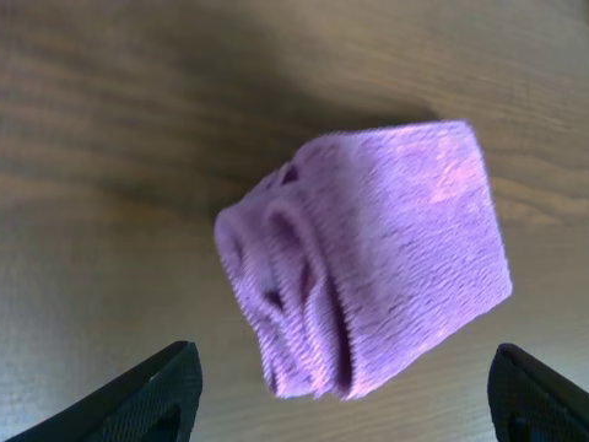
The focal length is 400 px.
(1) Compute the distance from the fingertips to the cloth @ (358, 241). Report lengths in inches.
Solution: approximately 2.4 in
